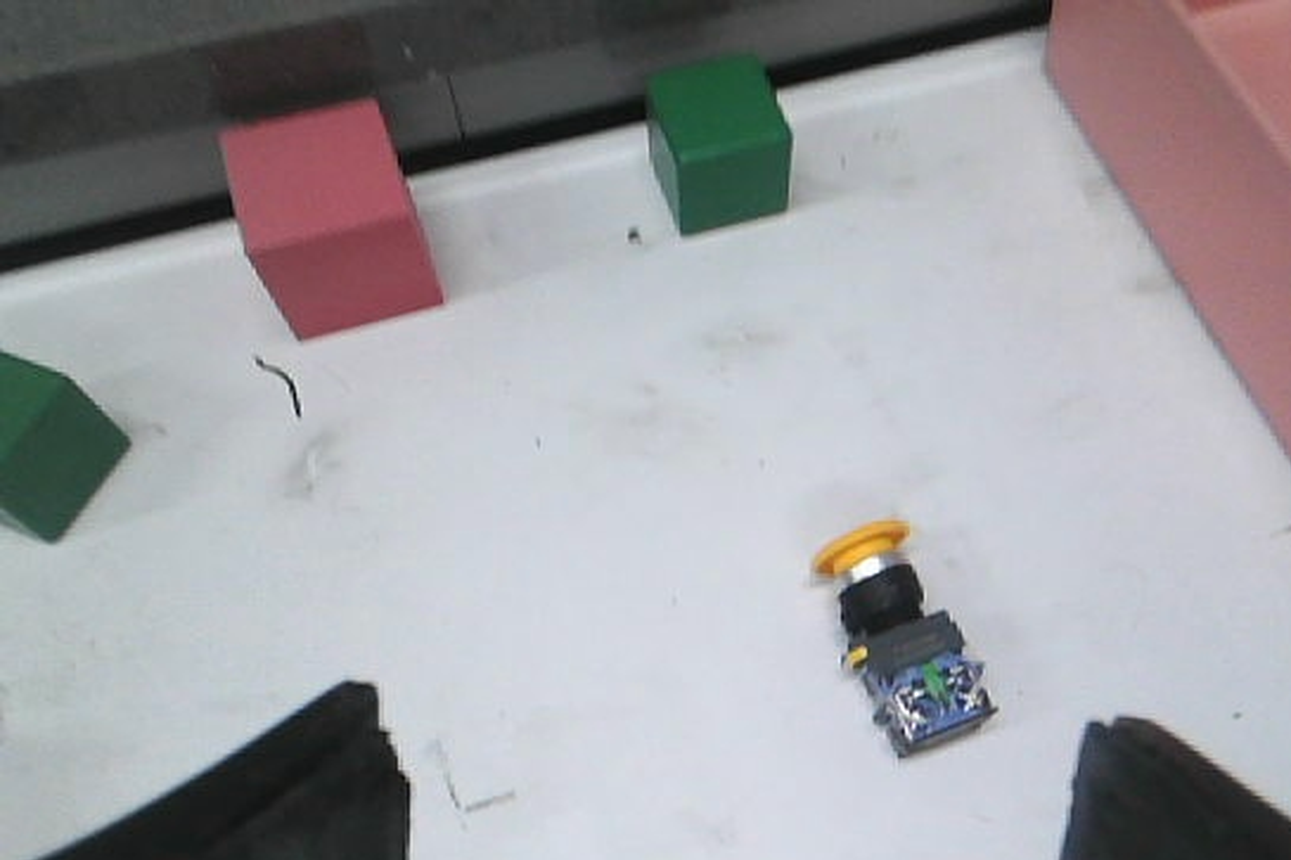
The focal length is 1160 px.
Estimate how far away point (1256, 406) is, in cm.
46.4
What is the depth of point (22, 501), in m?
0.402
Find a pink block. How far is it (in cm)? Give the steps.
Pixel: (335, 238)
Edge pixels: (245, 240), (408, 196)
Size in pixels = √((408 - 245)² + (240 - 196)²) = 169 px
True size ≈ 5.8 cm
Depth = focal length · true size / size in pixels = 1160 · 5.8 / 169 = 39.8 cm
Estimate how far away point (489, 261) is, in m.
0.487
